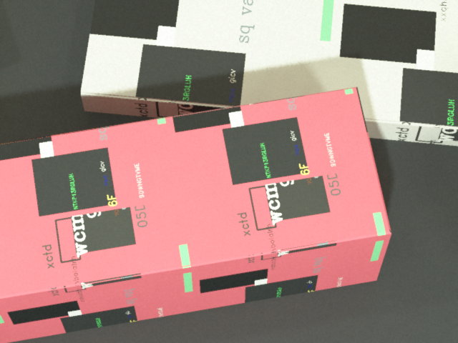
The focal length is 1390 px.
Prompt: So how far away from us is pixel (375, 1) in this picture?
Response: ~28 inches

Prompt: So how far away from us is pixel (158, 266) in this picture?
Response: ~24 inches

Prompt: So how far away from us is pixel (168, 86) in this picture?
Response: ~27 inches

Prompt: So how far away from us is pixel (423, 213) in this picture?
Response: ~27 inches

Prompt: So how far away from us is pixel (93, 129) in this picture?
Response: ~25 inches

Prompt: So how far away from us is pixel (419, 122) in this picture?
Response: ~27 inches

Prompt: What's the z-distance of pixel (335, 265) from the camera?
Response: ~25 inches

